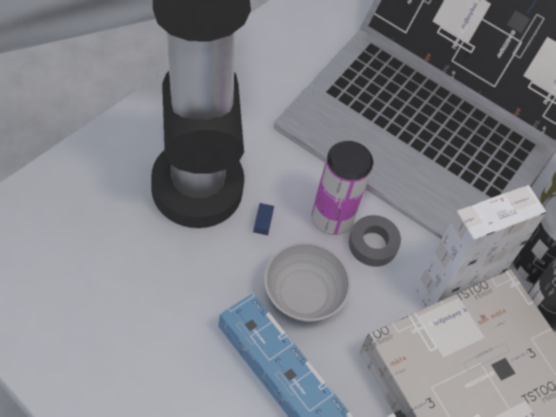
the block @ (263, 219) to the bowl @ (307, 281) straight line: 0.09 m
nearest to cam (the box @ (480, 243)|point (95, 100)): the box @ (480, 243)
farther object (the laptop @ (439, 102) | point (299, 350)): the laptop @ (439, 102)
